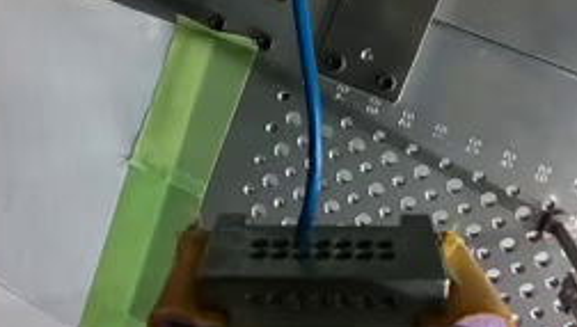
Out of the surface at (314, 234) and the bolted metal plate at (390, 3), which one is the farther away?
the bolted metal plate at (390, 3)

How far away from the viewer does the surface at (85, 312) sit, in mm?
452 mm

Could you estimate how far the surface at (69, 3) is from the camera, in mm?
420 mm

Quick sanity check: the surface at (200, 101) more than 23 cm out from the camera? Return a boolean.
true

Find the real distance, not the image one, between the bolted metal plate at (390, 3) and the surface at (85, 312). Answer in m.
0.273 m

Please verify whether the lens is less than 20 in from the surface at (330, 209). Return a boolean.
true

